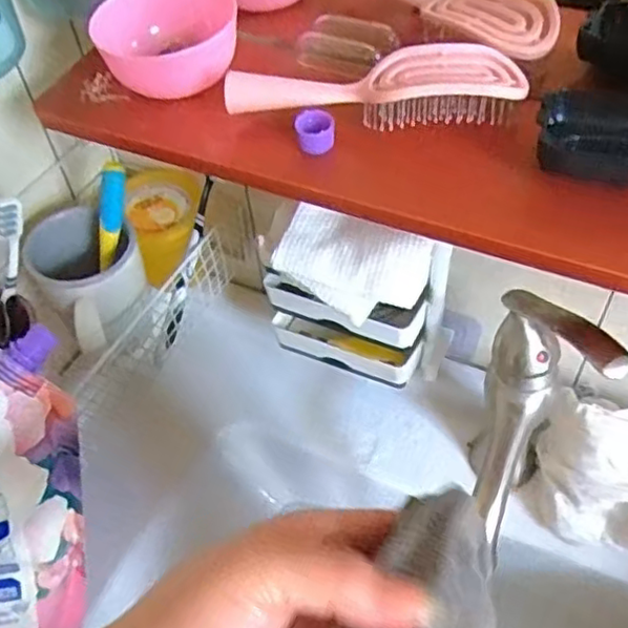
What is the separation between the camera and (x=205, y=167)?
0.41 m

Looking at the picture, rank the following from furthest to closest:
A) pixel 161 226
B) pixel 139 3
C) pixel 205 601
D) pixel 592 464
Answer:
pixel 161 226
pixel 592 464
pixel 139 3
pixel 205 601

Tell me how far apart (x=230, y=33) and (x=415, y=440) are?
359 mm

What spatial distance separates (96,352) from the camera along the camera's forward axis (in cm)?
49.8

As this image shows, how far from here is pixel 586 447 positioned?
19.25 inches

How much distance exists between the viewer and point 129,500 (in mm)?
589

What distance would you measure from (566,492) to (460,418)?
12.5 cm

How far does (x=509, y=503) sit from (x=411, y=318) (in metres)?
0.18

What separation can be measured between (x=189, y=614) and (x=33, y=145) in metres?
0.43

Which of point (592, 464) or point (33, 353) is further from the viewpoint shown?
point (592, 464)

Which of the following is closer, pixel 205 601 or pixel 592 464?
pixel 205 601

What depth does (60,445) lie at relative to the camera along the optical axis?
16.24 inches

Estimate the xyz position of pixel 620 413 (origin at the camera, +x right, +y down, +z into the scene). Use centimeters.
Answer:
(22.8, 7.4, 50.0)

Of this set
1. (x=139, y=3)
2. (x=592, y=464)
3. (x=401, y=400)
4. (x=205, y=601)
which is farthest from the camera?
(x=401, y=400)

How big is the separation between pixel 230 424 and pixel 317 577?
16.27 inches

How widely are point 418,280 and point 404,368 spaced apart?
8.5 cm

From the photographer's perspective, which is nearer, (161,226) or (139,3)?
(139,3)

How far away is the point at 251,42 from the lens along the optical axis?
1.415 ft

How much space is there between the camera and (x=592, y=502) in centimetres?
49.4

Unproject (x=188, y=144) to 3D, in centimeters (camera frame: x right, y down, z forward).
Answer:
(-7.4, -10.0, 40.6)

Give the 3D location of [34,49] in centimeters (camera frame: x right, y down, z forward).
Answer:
(-19.9, -18.8, 49.4)

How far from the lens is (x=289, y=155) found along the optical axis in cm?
39.5

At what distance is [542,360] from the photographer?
438 mm
